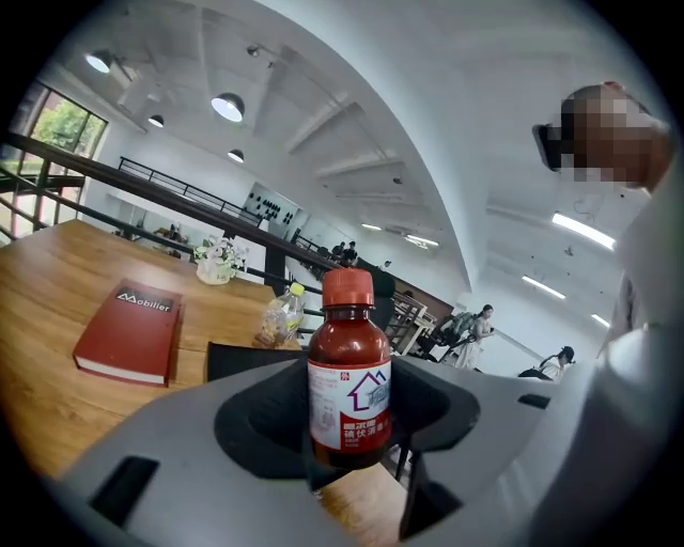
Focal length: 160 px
Input: When you look at this picture and think about how far things are from the camera, which would you say is nearer, the surface at (339,277) or the surface at (456,151)? Answer in a sentence.
Output: Weighing the surface at (339,277) against the surface at (456,151) for camera distance, the nearer is the surface at (339,277).
Input: How far from the small bottle at (350,374) is the surface at (231,275) (meters)? Round it. Answer in a sentence.
Output: Taking depth into account, the surface at (231,275) and the small bottle at (350,374) are 0.7 m apart.
Input: I want to know how far the surface at (231,275) is from the camera. Measure in meters. Round it. Answer in a sentence.
Output: Measured from the camera, the surface at (231,275) is 0.6 m away.
Input: Estimate how far from the lens the surface at (432,154) is. Measure in meters. Round it. Answer in a sentence.
Output: The surface at (432,154) lies at roughly 1.2 m from the camera.
Input: In terms of distance from the camera, does the surface at (279,158) exceed the small bottle at (350,374)?
Output: Yep.
